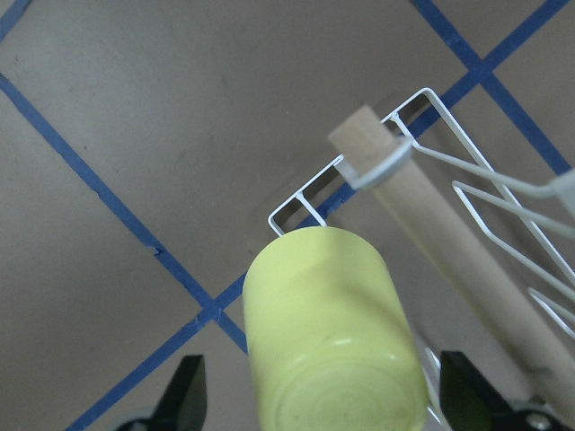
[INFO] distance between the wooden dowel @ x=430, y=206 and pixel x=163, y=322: 24.5 cm
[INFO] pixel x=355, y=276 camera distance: 17.0 cm
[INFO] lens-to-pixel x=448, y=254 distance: 10.8 cm
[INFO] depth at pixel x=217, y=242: 29.0 cm
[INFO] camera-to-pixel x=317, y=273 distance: 17.0 cm
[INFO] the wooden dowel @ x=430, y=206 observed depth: 10.7 cm
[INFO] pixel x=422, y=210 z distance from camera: 10.7 cm
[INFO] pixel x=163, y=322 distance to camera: 30.1 cm
